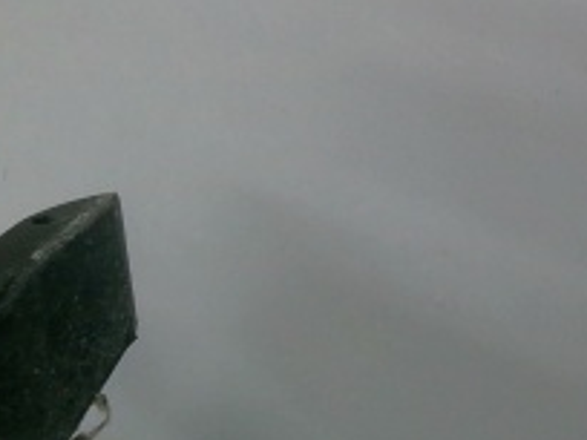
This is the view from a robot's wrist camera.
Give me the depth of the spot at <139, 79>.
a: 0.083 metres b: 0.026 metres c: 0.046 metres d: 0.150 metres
d
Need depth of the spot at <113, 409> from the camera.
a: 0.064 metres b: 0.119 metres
b
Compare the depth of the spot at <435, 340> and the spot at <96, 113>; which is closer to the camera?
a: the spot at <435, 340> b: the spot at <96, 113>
a
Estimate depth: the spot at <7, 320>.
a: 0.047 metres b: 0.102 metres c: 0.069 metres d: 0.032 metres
c
